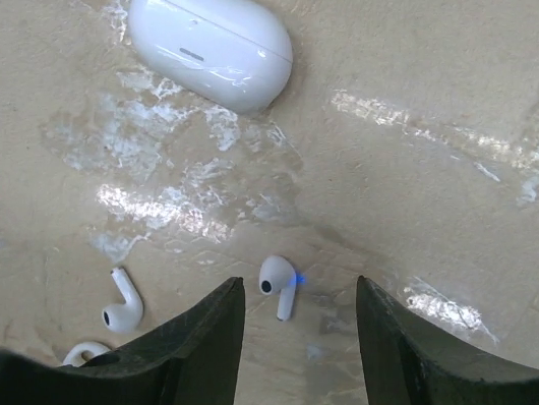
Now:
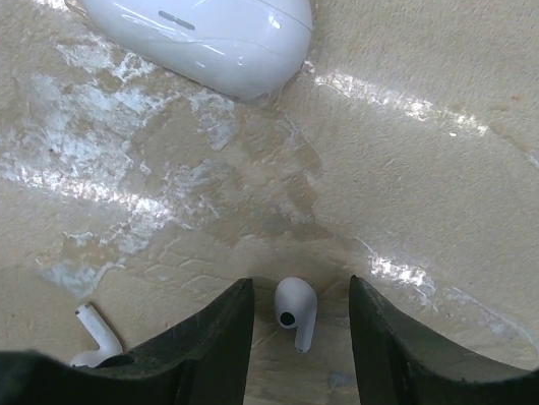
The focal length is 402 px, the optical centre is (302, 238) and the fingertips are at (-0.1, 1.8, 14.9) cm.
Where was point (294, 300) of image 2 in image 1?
[275, 274]
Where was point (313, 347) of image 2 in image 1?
[292, 318]
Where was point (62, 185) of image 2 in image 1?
[110, 174]
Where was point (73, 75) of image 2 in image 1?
[125, 94]
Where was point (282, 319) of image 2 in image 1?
[262, 286]
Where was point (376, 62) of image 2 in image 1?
[348, 86]
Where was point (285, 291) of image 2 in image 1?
[269, 266]
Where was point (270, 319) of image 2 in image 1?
[258, 291]
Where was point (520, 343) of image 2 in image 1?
[478, 333]
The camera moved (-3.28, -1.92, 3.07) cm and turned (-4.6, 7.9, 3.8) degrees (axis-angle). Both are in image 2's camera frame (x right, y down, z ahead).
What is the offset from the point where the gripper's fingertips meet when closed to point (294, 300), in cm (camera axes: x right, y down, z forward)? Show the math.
In image 1: (275, 274)
Lens distortion: small
With the camera's turn undone = (275, 274) rotated by (4.6, -7.9, -3.8) degrees = (220, 246)
Disparity in x = 220 - 294 = -74 px
Pixels from centre = 220 - 302 = -82 px
Depth = (focal length * move right - pixels from centre * move ahead) / disparity = (402 * (-3.28) - (-82) * 3.07) / (-74) = (-1318.56 - (-251.74)) / (-74) = -1066.82 / (-74) = 14.4 cm
Right of the camera = (x - centre x) * depth / focal length = (294 - 302) * 14.4 / 402 = -0.3 cm
Down from the camera = (y - centre y) * depth / focal length = (300 - 238) * 14.4 / 402 = 2.2 cm
Offset = (right, down, depth) - fingertips = (-0.3, 2.2, 14.4) - (-0.1, 1.8, 14.9) = (-0.2, 0.4, -0.5) cm
Between the fingers? yes
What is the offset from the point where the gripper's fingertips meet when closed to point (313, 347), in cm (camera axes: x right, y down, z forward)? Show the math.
In image 1: (292, 318)
Lens distortion: small
With the camera's turn undone = (292, 318) rotated by (4.6, -7.9, -3.8) degrees = (241, 288)
Disparity in x = 241 - 313 = -72 px
Pixels from centre = 241 - 302 = -61 px
Depth = (focal length * move right - pixels from centre * move ahead) / disparity = (402 * (-3.28) - (-61) * 3.07) / (-72) = (-1318.56 - (-187.27)) / (-72) = -1131.29 / (-72) = 15.7 cm
Right of the camera = (x - centre x) * depth / focal length = (313 - 302) * 15.7 / 402 = 0.4 cm
Down from the camera = (y - centre y) * depth / focal length = (347 - 238) * 15.7 / 402 = 4.3 cm
Offset = (right, down, depth) - fingertips = (0.4, 4.3, 15.7) - (-0.1, 1.8, 14.9) = (0.5, 2.5, 0.8) cm
Between the fingers? no
